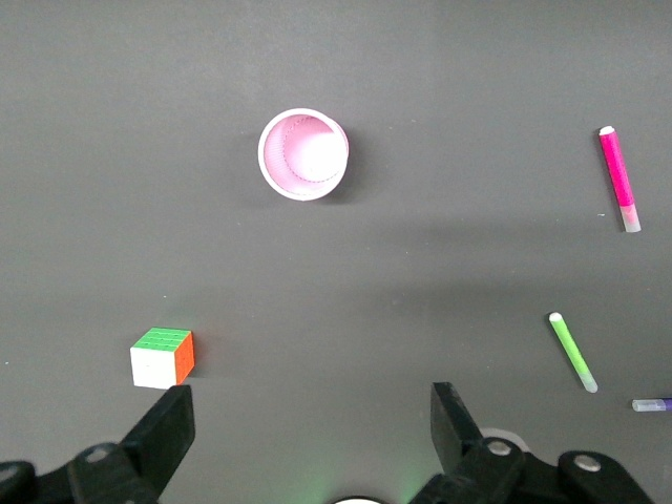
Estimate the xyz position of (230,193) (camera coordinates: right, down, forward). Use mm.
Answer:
(-141, -81, 526)

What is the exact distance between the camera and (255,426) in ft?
2.089

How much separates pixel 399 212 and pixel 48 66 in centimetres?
46.9

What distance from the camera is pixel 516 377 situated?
0.572 meters

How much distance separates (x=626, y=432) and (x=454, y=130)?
0.502 meters

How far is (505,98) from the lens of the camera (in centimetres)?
46.5

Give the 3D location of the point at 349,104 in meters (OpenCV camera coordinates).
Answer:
(0.012, -0.180, 0.481)

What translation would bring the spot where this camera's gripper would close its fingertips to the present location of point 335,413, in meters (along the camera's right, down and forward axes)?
(0.005, 0.175, 0.452)

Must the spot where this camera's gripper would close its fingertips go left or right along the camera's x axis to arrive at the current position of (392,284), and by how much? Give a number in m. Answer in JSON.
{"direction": "right", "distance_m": 0.081}

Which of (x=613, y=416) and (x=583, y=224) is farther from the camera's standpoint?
(x=613, y=416)

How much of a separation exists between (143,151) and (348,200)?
270 mm

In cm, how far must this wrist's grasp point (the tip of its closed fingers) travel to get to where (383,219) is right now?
37.8

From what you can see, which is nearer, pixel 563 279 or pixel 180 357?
pixel 563 279

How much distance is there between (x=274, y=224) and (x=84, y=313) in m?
0.327

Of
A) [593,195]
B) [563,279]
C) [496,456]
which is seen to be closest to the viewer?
[496,456]

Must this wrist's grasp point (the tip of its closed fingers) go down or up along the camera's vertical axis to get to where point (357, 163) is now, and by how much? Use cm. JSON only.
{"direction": "up", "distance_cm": 17.7}

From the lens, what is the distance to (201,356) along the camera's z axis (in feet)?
1.987

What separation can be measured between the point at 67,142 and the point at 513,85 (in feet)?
1.826

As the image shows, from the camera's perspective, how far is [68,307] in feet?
1.962

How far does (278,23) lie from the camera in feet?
1.512

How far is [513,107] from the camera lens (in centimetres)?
46.7

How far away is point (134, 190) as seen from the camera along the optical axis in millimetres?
535

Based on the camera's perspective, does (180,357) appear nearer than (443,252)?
No

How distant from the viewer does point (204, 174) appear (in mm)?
521

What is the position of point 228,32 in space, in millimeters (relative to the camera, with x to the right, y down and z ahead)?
(-128, -260, 468)

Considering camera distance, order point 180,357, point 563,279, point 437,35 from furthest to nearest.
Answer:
point 180,357 > point 563,279 > point 437,35

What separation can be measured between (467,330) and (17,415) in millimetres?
736
